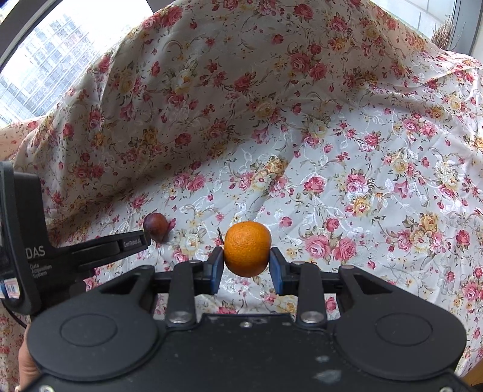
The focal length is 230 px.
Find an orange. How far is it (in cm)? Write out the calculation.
Location: (247, 240)
Edges: (242, 276), (251, 221)
Size in pixels = sqrt((251 - 242)^2 + (276 - 221)^2) = 56 px
True size ≈ 3.6 cm
Distance = focal length * true size / size in pixels = 230 * 3.6 / 56 = 14.8 cm
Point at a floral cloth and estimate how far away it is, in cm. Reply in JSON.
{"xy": [316, 120], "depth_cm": 31.1}
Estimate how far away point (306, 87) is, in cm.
28.3
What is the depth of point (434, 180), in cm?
23.2
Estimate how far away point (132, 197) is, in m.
0.352
